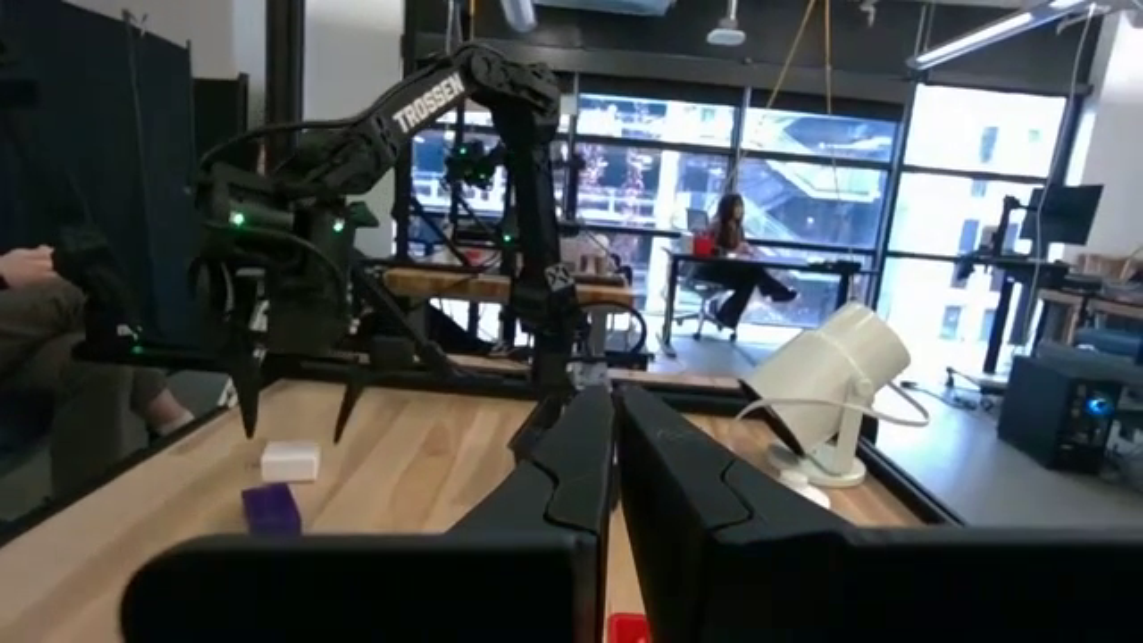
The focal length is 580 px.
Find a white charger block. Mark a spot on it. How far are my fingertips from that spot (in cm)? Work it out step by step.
Where the fingertips would meet: pixel (624, 414), depth ≈ 10.9 cm
White charger block: pixel (292, 458), depth ≈ 51.1 cm
Ahead = object depth - fingertip depth = 51.1 - 10.9 = 40.2 cm
Right of the fingertips ≈ -25.6 cm
Down from the fingertips ≈ 10.8 cm
Total distance = √(ahead² + right² + down²) = √(40.2² + (-25.6)² + 10.8²) = 48.9 cm
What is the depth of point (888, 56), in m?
3.867
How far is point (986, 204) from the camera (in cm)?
402.7
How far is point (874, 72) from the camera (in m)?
3.889
